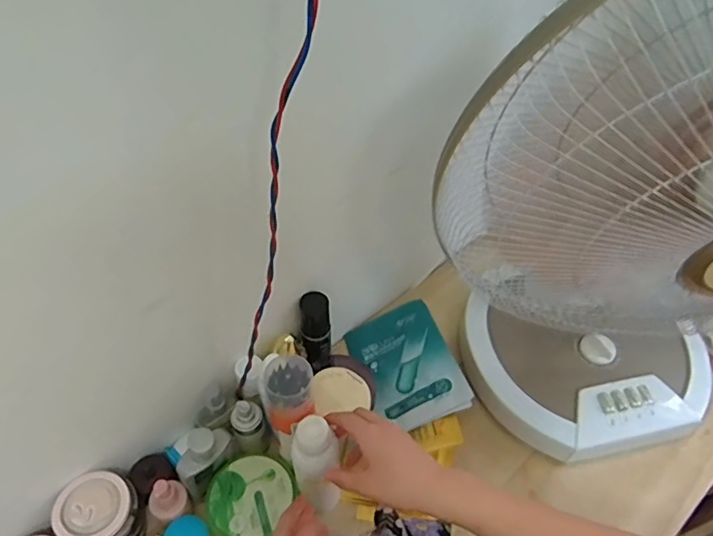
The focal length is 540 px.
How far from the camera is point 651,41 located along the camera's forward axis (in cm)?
38.4

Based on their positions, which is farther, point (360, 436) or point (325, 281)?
point (325, 281)

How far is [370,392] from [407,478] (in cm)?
19.2

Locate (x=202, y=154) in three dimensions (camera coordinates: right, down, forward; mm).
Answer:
(-142, -105, 501)

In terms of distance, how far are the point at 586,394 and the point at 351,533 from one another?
327 millimetres

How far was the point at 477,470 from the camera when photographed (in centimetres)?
65.5

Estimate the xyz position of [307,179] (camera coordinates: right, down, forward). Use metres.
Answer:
(-0.052, -0.093, 0.570)

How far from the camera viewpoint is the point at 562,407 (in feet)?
2.18

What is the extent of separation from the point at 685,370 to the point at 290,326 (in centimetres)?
49.0

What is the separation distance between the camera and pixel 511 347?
2.307ft

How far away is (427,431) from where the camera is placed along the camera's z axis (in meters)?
0.66

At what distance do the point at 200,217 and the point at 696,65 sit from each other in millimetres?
430

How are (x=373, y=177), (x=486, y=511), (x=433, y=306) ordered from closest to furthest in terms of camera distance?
(x=486, y=511), (x=373, y=177), (x=433, y=306)

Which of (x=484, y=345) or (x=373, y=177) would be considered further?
(x=484, y=345)

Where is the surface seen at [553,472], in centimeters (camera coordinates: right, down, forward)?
(24.2, 25.1, 67.1)

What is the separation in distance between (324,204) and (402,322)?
0.24 meters

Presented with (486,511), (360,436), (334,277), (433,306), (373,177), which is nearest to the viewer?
(486,511)

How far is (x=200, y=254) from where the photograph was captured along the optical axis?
1.812ft

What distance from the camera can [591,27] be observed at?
36.5 centimetres

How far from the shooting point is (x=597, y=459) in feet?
2.24

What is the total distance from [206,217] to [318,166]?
12.5 centimetres

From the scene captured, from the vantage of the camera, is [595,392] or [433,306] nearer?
[595,392]

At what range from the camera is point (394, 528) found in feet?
1.76
